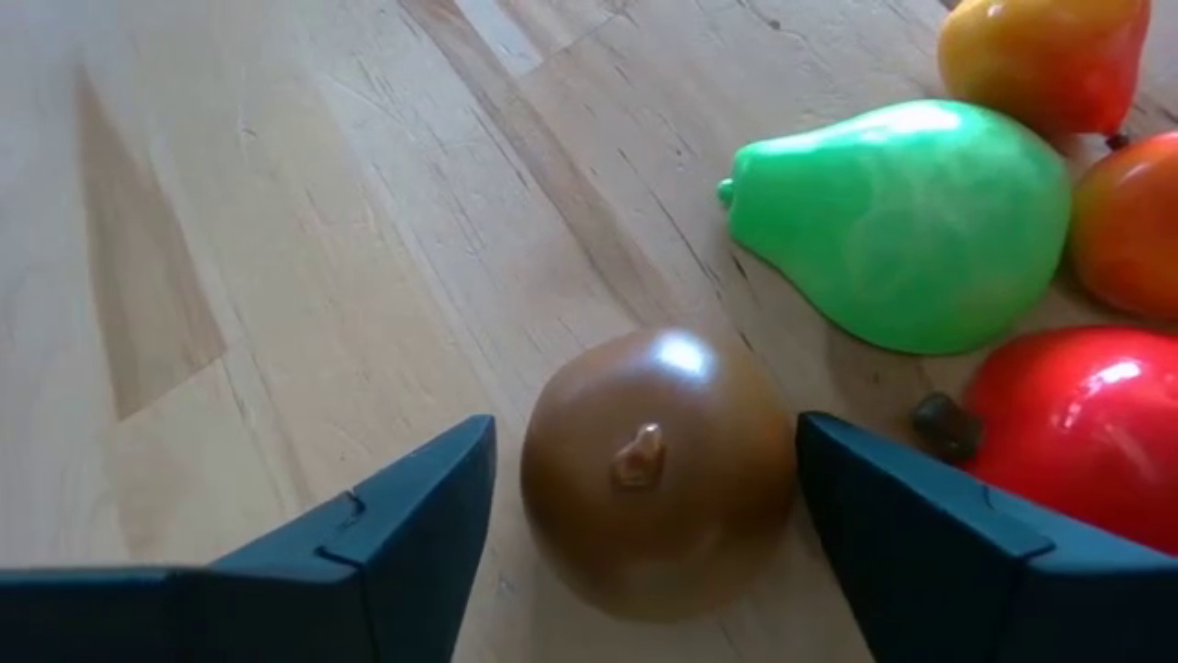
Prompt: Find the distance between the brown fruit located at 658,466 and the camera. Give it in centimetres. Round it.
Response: It's roughly 9 cm from the lens.

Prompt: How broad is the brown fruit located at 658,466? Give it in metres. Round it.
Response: Just about 0.04 m.

